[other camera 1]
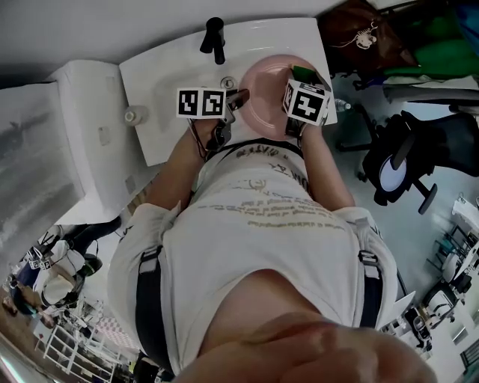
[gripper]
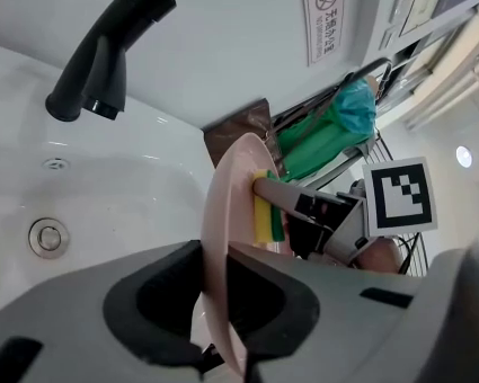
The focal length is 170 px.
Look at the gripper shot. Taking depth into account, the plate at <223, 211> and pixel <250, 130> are 45.1 cm apart.
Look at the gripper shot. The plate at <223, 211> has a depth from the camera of 10.3 cm.
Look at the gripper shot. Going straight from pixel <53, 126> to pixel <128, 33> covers 14.3 cm.
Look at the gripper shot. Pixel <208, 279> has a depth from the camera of 10.0 cm.
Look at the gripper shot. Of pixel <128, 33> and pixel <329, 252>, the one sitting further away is pixel <329, 252>.
